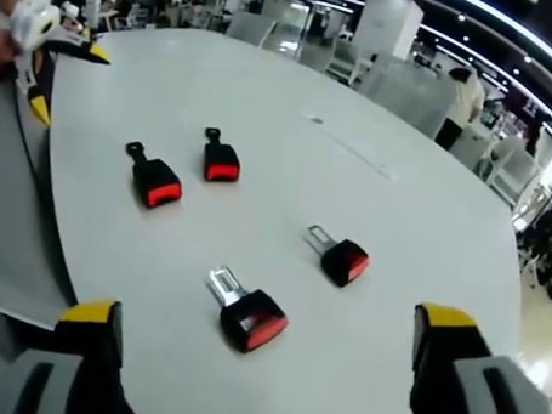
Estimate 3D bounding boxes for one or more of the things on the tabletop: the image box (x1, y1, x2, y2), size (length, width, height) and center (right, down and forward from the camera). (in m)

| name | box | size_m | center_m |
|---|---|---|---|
| black red seat belt buckle | [207, 266, 289, 353] | [0.090, 0.049, 0.026] | [-0.037, 0.093, 0.223] |
| black red seat belt buckle | [308, 225, 369, 287] | [0.093, 0.046, 0.030] | [0.069, 0.052, 0.308] |

